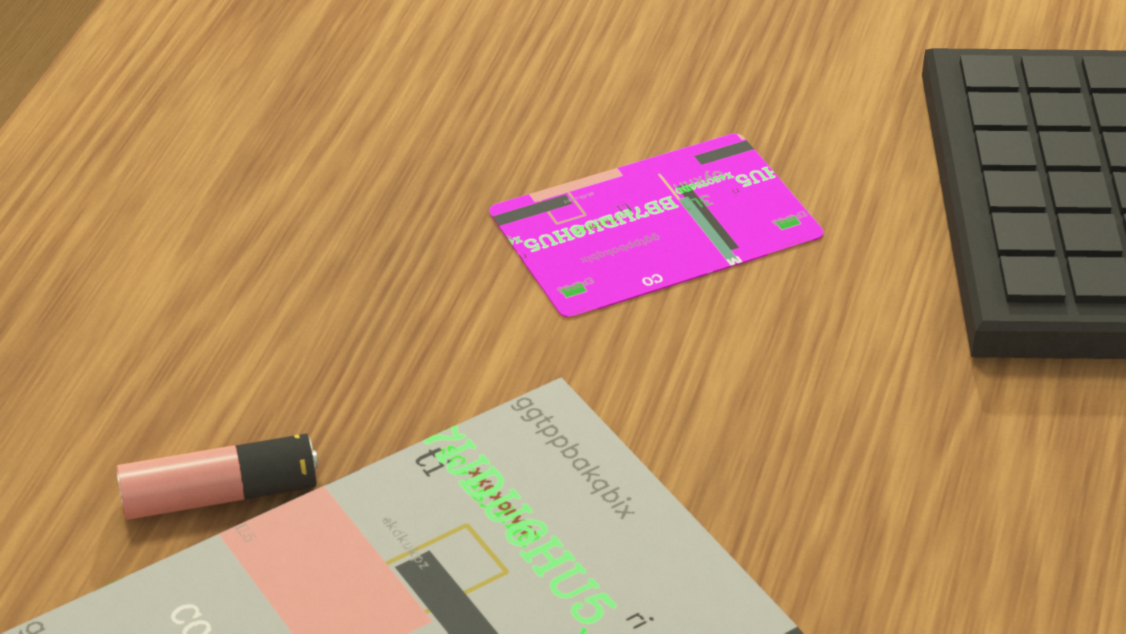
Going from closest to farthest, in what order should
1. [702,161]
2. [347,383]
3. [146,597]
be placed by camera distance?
[146,597] → [347,383] → [702,161]

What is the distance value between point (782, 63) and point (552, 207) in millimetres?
104

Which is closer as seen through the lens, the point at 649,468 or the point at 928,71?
the point at 649,468

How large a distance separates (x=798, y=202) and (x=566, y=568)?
0.186 m

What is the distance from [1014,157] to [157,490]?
0.889ft

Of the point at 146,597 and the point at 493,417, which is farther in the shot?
the point at 493,417

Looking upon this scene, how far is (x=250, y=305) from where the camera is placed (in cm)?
67.3

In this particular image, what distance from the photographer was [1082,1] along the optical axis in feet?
2.579

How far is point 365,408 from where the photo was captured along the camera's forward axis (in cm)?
64.3

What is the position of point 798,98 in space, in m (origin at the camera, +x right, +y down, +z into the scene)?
(0.074, -0.069, 0.746)

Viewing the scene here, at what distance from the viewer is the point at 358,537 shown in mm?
569

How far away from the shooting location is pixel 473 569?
1.845 ft

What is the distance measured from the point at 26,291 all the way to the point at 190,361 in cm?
5.8

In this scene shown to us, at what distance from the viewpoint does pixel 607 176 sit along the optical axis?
2.346 feet

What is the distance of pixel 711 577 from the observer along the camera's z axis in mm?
561

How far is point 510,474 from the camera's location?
585 millimetres

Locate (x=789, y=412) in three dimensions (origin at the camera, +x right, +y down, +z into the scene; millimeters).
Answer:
(62, 26, 643)
